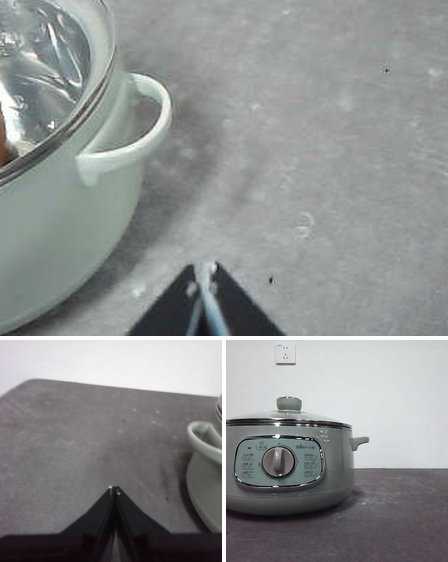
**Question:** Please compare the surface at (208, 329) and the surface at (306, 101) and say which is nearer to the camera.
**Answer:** Going with the surface at (208, 329).

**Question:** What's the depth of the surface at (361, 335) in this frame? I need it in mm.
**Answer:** Looks like 384 mm.

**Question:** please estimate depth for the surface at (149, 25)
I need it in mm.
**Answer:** 602 mm.

